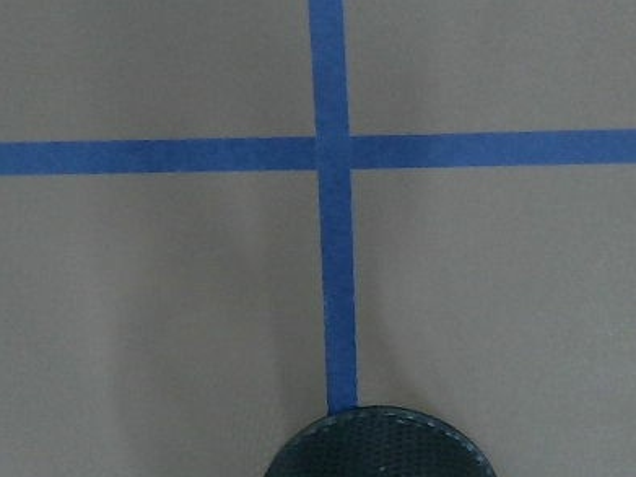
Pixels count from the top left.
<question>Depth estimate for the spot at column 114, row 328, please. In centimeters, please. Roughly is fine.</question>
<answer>Somewhere near 25 cm.</answer>
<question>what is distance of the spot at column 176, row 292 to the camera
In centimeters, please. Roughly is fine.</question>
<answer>I'd say 24 cm.</answer>
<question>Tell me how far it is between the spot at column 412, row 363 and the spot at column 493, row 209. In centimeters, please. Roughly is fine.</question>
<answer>Looks like 6 cm.</answer>
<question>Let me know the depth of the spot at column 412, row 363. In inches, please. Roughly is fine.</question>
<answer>Its depth is about 9 in.</answer>
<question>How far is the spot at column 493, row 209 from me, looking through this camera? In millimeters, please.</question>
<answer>Estimated at 224 mm.</answer>
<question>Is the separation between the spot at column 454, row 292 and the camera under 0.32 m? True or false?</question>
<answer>True</answer>
